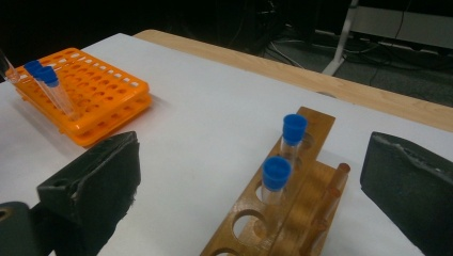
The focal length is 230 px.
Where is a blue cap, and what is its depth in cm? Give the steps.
Location: (276, 165)
Endpoints: (276, 156), (276, 190)
Size in pixels = 190 - 156 = 34 px
True size ≈ 2.0 cm
Distance = focal length · true size / size in pixels = 230 · 2.0 / 34 = 13.5 cm
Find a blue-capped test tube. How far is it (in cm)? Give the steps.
Location: (46, 74)
Endpoints: (42, 68), (77, 118)
Size in pixels = √((77 - 42)² + (118 - 68)²) = 61 px
True size ≈ 7.2 cm
Distance = focal length · true size / size in pixels = 230 · 7.2 / 61 = 27.1 cm
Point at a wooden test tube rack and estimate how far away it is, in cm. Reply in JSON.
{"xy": [297, 235], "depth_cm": 21.2}
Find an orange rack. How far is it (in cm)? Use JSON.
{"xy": [109, 95], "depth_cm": 33.2}
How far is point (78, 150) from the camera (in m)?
0.321
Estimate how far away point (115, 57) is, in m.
0.523
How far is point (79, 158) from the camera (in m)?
0.067
